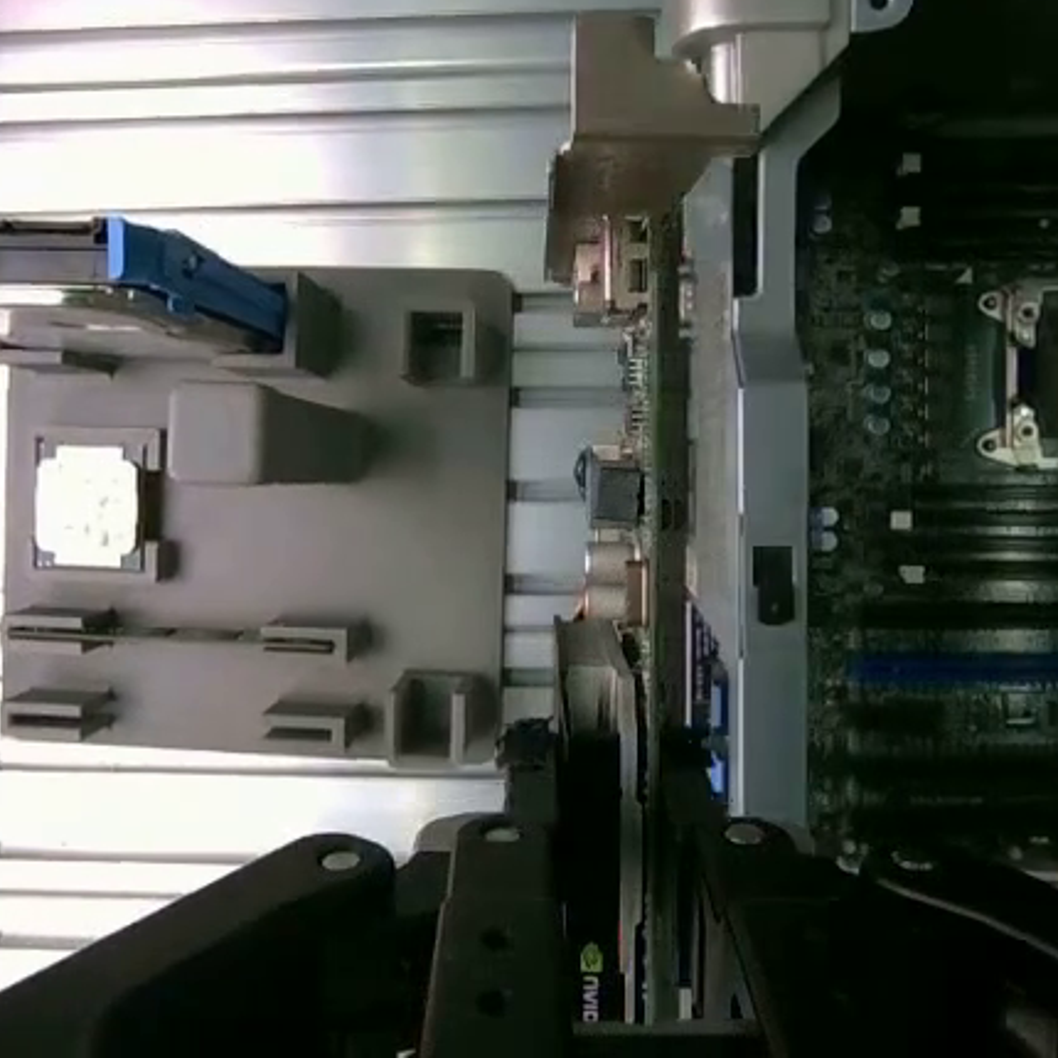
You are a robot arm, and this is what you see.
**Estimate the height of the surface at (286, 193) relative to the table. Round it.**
~0 centimeters.

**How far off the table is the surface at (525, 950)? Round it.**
~32 centimeters.

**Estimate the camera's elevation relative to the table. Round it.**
~40 centimeters.

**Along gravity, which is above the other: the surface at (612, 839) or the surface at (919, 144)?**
The surface at (612, 839).

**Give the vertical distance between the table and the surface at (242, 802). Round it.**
~0 centimeters.

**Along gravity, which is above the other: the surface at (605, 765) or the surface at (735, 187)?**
The surface at (605, 765).

